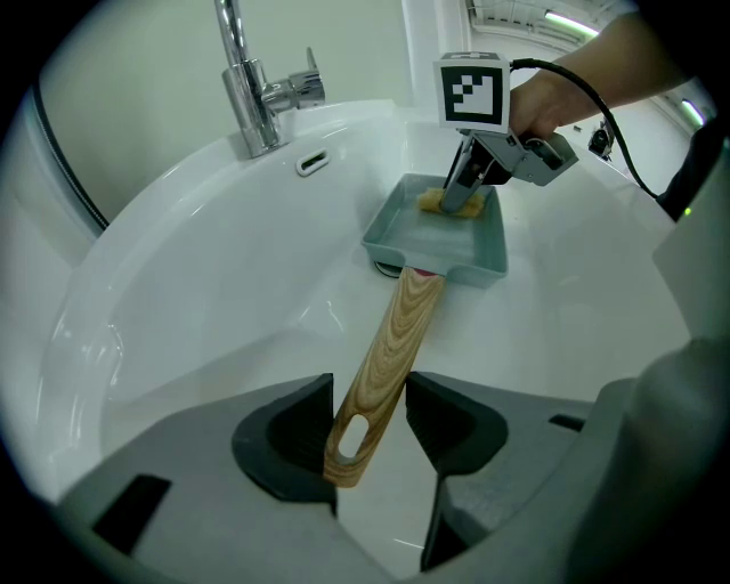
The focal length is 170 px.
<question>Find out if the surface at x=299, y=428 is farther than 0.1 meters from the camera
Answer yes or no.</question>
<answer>No.</answer>
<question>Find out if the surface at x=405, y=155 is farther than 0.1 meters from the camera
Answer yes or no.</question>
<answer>Yes.</answer>
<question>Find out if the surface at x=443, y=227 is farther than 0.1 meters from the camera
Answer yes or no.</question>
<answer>Yes.</answer>
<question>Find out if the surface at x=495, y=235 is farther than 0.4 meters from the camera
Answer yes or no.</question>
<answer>No.</answer>
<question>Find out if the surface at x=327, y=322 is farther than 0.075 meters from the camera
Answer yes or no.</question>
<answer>Yes.</answer>
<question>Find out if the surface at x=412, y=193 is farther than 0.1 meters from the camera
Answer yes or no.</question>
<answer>Yes.</answer>
